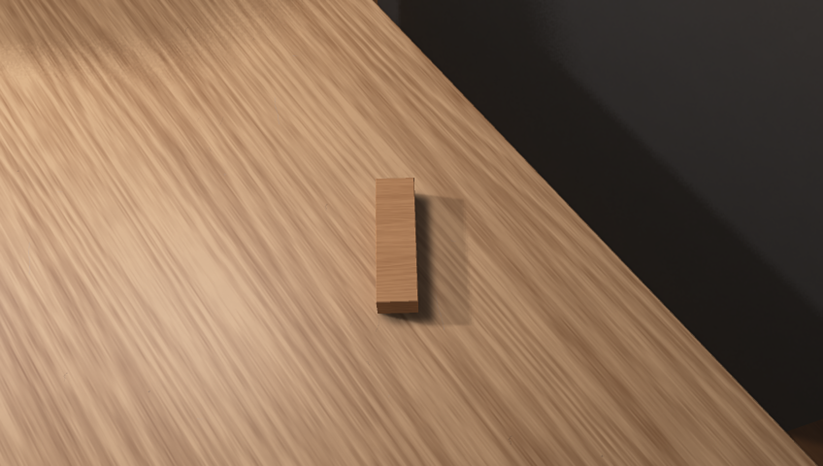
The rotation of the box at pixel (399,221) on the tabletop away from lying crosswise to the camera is 88 deg.
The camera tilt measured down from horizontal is 65 deg.
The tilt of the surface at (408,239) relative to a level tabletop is 0 deg.
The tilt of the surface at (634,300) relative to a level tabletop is 0 deg.
